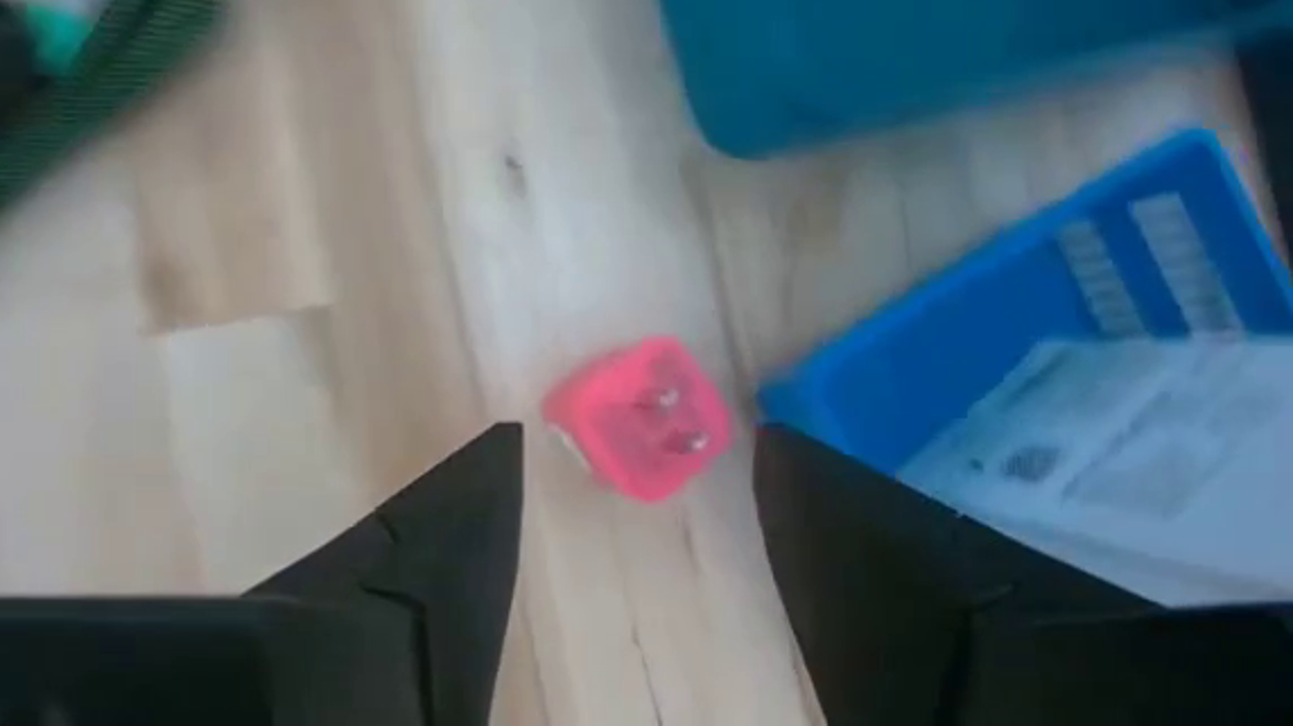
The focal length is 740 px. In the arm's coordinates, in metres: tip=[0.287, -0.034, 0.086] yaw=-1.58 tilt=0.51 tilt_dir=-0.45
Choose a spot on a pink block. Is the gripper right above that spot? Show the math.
Pink block: pixel (636, 419)
Going straight down, the gripper lands at: (524, 424)
Error right in the image ≈ 0.020 m
Error up in the image ≈ 0.002 m
Image right, in the arm's axes = (cos(yaw), sin(yaw)) = (cos(-1.58), sin(-1.58)) = (-0.009, -1.000)
Image up, in the arm's axes = (-sin(yaw), cos(yaw)) = (1.000, -0.009)
Move = error right * image right + error up * image up = 0.020 * (-0.009, -1.000) + 0.002 * (1.000, -0.009) = (0.002, -0.020) m
New position = tip + move = (0.287, -0.034) + (0.002, -0.020) = (0.289, -0.054) m
Length of the move = sqrt(0.002^2 + (-0.020)^2) = 0.02010 m
Lined up (within 0.02 m)? 0.02010 >= 0.02, so no
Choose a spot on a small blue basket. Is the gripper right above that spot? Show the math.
Small blue basket: pixel (977, 342)
Going straight down, the gripper lands at: (524, 424)
Error right in the image ≈ 0.152 m
Error up in the image ≈ 0.025 m
Image right, in the arm's axes = (cos(yaw), sin(yaw)) = (cos(-1.58), sin(-1.58)) = (-0.009, -1.000)
Image up, in the arm's axes = (-sin(yaw), cos(yaw)) = (1.000, -0.009)
Move = error right * image right + error up * image up = 0.152 * (-0.009, -1.000) + 0.025 * (1.000, -0.009) = (0.024, -0.152) m
New position = tip + move = (0.287, -0.034) + (0.024, -0.152) = (0.311, -0.186) m
Length of the move = sqrt(0.024^2 + (-0.152)^2) = 0.154 m
Lined up (within 0.02 m)? 0.154 >= 0.02, so no
